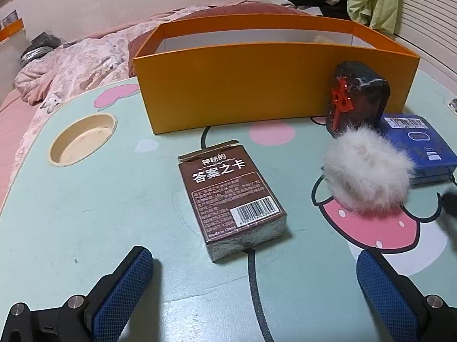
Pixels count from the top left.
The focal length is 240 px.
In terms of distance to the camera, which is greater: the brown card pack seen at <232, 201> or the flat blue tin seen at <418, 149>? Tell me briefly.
The flat blue tin is farther.

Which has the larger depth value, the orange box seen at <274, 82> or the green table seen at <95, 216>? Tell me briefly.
The orange box is the more distant one.

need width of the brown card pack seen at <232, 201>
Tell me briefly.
About 3.9 cm across.

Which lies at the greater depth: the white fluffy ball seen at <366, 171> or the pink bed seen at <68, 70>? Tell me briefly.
Farther: the pink bed

